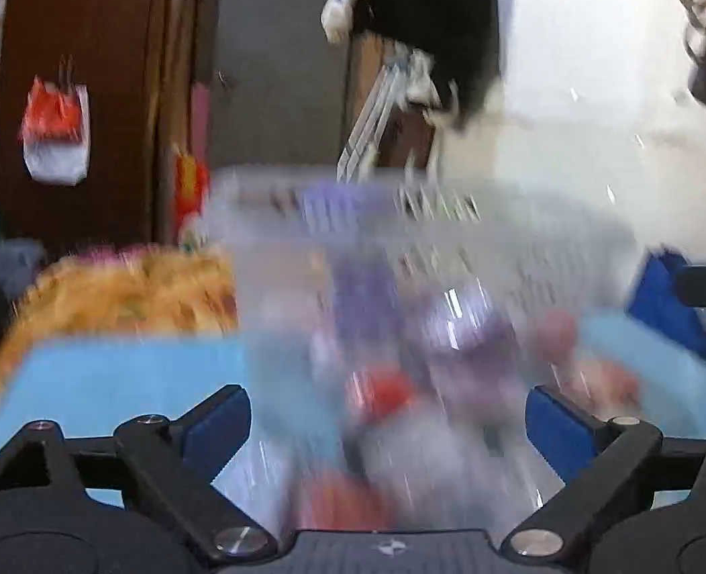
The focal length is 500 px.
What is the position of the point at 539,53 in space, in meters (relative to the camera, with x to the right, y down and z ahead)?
(0.470, -0.599, 1.118)

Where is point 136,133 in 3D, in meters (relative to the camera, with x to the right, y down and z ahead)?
(-1.014, -0.705, 2.099)

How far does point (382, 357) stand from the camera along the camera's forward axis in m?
0.29

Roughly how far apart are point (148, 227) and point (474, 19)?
1763 millimetres

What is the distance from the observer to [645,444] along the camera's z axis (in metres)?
0.08

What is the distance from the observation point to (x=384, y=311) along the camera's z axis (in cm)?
27.8

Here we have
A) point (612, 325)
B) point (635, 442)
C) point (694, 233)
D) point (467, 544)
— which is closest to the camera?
point (467, 544)

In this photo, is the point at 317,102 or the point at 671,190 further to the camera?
the point at 317,102

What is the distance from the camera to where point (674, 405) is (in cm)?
32.3

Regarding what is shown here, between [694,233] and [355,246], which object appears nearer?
[355,246]

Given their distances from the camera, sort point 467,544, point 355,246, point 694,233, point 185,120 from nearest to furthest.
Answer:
point 467,544, point 355,246, point 694,233, point 185,120

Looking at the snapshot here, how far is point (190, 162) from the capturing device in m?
2.39

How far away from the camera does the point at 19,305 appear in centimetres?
101.4

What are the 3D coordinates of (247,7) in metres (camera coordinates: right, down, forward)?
(-0.573, -1.456, 2.300)

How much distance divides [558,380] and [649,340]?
0.604ft

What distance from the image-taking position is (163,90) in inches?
91.07

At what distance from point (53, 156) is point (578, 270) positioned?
232.7 cm

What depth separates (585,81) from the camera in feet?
3.20

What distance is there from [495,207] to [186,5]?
254.8 cm

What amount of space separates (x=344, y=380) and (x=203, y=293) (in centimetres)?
80.0

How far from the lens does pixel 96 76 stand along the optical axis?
1.94 metres

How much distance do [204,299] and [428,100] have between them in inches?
35.41

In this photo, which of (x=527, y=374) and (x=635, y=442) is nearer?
(x=635, y=442)
